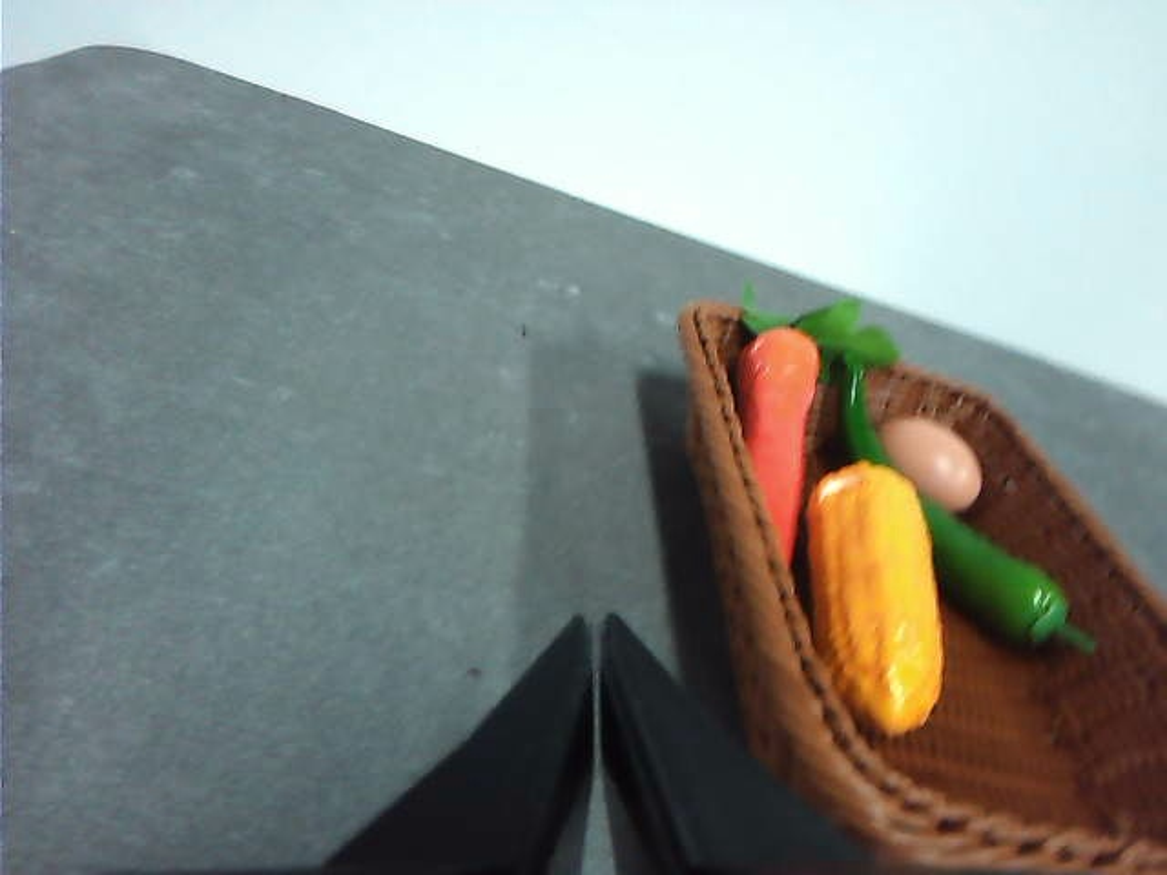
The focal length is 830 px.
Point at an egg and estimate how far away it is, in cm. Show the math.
Position in the image: (930, 462)
Edge pixels: (894, 418), (975, 499)
Apparent span = sqrt((975 - 894)**2 + (499 - 418)**2) = 115 px
Actual span ~ 5.8 cm
Depth = focal length * actual span / apparent span = 830 * 5.8 / 115 = 41.9 cm
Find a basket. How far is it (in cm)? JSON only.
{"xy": [748, 604], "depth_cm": 25.2}
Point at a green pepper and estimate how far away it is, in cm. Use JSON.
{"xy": [985, 575], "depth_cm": 35.8}
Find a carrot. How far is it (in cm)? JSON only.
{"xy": [779, 429], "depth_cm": 37.1}
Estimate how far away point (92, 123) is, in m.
0.496
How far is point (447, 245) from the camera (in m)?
0.537
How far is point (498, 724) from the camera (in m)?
0.090
